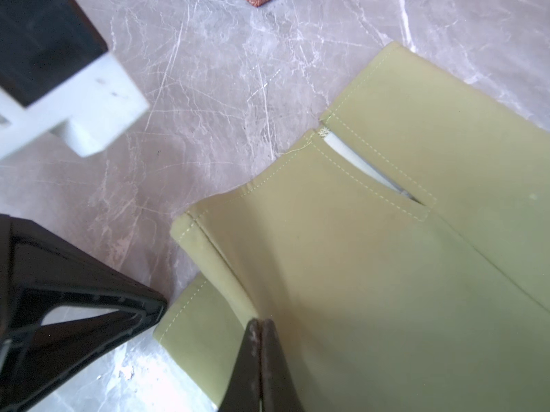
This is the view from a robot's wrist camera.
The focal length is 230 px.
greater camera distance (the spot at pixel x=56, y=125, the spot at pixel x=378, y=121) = spot at pixel x=378, y=121
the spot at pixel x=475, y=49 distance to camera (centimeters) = 20
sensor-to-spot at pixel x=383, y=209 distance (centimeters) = 14
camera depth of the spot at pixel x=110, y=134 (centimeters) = 7
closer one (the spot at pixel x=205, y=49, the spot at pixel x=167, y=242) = spot at pixel x=167, y=242
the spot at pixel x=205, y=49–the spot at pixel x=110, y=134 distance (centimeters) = 18
